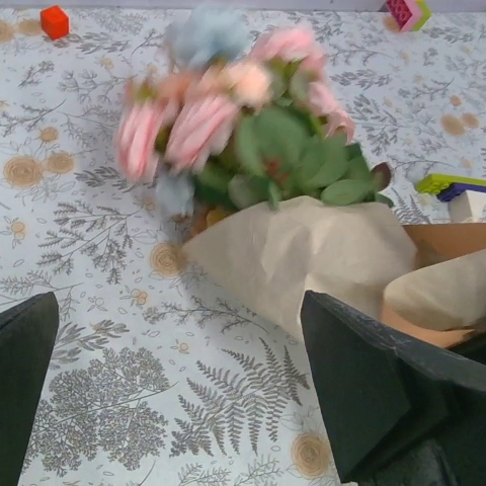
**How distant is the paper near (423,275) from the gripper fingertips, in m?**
0.190

